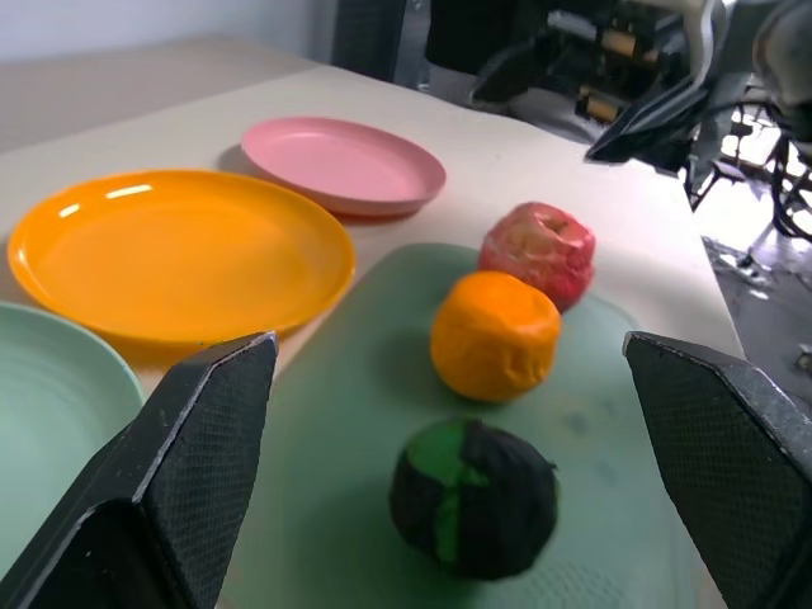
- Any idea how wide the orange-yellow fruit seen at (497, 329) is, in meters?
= 0.065
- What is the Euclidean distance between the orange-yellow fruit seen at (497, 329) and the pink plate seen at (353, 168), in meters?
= 0.317
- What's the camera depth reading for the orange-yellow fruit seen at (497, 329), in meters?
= 0.249
